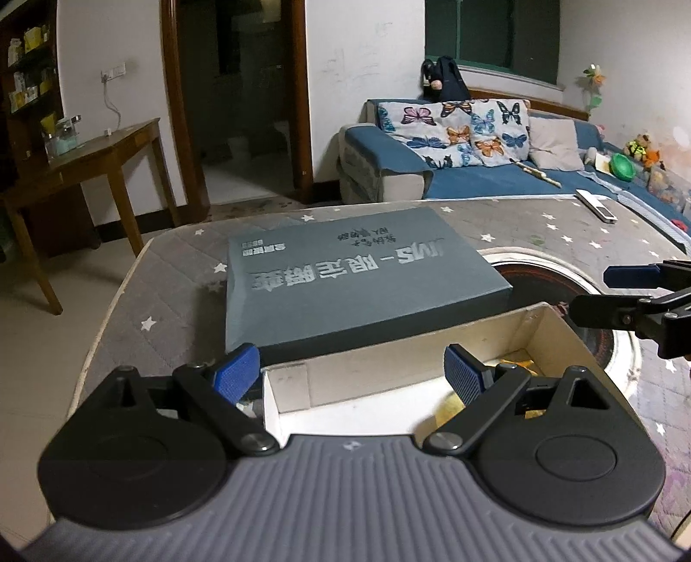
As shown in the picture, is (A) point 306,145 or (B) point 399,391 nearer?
(B) point 399,391

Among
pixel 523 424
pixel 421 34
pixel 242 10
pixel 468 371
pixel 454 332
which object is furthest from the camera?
pixel 242 10

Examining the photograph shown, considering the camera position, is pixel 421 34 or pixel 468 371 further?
pixel 421 34

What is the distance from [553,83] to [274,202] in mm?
3285

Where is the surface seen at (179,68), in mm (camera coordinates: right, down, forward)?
(-1032, -1216, 1435)

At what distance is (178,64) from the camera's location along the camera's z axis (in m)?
1.419

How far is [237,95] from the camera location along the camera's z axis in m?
2.968

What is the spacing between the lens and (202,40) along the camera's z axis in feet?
8.496

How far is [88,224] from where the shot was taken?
1.725 metres

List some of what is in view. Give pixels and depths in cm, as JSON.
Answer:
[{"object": "round dark heater plate", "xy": [540, 277], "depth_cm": 42.6}, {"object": "open white cardboard box", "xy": [389, 376], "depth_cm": 27.3}, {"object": "white remote", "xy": [596, 207], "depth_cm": 61.3}, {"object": "wooden side table", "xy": [87, 160], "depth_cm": 95.6}, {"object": "blue sofa", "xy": [475, 173], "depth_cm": 168.3}]

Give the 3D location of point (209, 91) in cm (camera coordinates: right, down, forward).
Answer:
(-156.9, -198.9, 289.4)

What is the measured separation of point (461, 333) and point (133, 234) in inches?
56.91

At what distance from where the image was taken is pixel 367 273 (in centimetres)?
32.1

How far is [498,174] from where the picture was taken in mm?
1706

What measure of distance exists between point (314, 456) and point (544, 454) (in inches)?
1.87

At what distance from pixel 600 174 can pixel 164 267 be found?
9.335ft

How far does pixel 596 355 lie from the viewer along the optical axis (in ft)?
0.988

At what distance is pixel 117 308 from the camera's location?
0.378m
